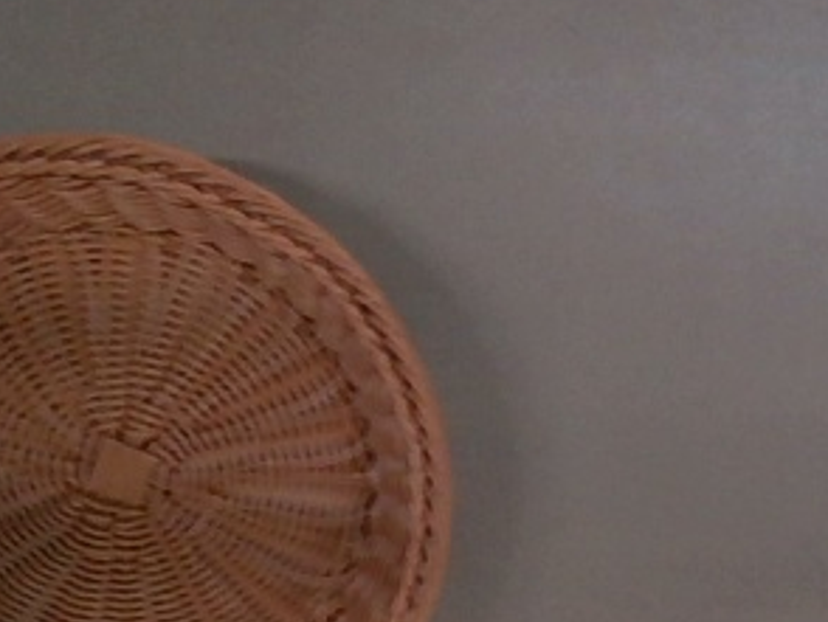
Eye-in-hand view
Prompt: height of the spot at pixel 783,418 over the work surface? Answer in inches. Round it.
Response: approximately 0 inches

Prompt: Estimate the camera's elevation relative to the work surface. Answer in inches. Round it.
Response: approximately 20 inches

